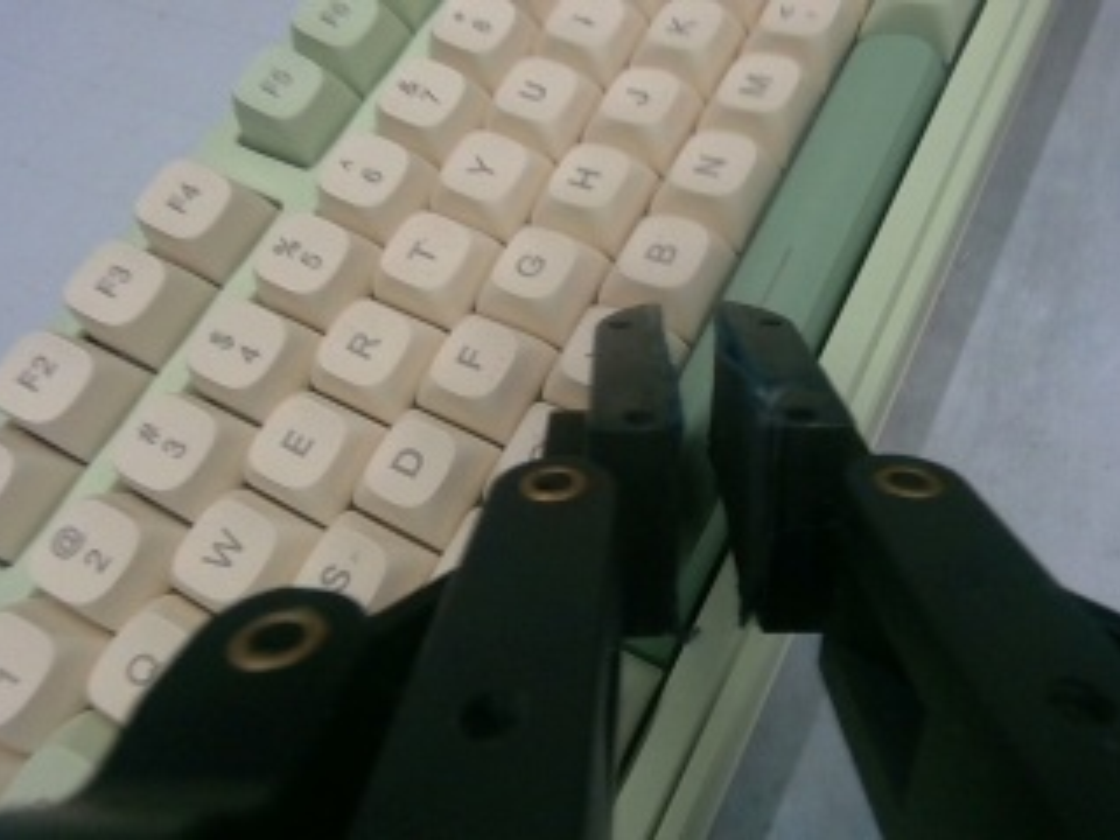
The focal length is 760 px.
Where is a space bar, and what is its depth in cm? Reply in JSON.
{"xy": [824, 215], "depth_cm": 12.1}
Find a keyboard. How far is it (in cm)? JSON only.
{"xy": [491, 169], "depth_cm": 13.3}
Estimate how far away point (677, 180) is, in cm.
12.7
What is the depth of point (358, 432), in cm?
11.9
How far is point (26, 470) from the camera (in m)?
0.120
